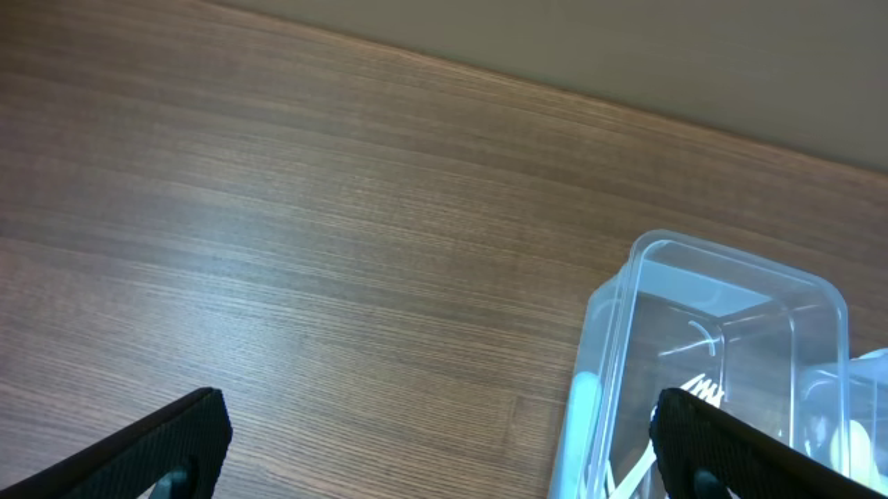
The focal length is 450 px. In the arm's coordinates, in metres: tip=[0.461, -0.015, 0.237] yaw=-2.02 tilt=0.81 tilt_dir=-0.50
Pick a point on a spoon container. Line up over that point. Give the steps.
Spoon container: at (865, 373)
Going straight down, the gripper lands at: (423, 412)
Offset right in the picture ≈ 0.335 m
Offset up in the picture ≈ 0.031 m
Picture right, in the arm's axes = (cos(yaw), sin(yaw)) = (cos(-2.02), sin(-2.02)) = (-0.434, -0.901)
Picture up, in the arm's axes = (-sin(yaw), cos(yaw)) = (0.901, -0.434)
Move = offset right * picture right + offset up * picture up = 0.335 * (-0.434, -0.901) + 0.031 * (0.901, -0.434) = (-0.117, -0.315) m
New position = tip + move = (0.461, -0.015) + (-0.117, -0.315) = (0.344, -0.330) m
Distance to move = sqrt((-0.117)^2 + (-0.315)^2) = 0.336 m
Lined up already (within 0.02 m)? 0.336 >= 0.02, so no
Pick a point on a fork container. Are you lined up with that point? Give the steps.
Fork container: at (632, 300)
Going straight down, the gripper lands at: (423, 412)
Offset right in the picture ≈ 0.121 m
Offset up in the picture ≈ 0.064 m
Picture right, in the arm's axes = (cos(yaw), sin(yaw)) = (cos(-2.02), sin(-2.02)) = (-0.434, -0.901)
Picture up, in the arm's axes = (-sin(yaw), cos(yaw)) = (0.901, -0.434)
Move = offset right * picture right + offset up * picture up = 0.121 * (-0.434, -0.901) + 0.064 * (0.901, -0.434) = (0.005, -0.137) m
New position = tip + move = (0.461, -0.015) + (0.005, -0.137) = (0.466, -0.152) m
Distance to move = sqrt(0.005^2 + (-0.137)^2) = 0.137 m
Lined up (within 0.02 m)? 0.137 >= 0.02, so no
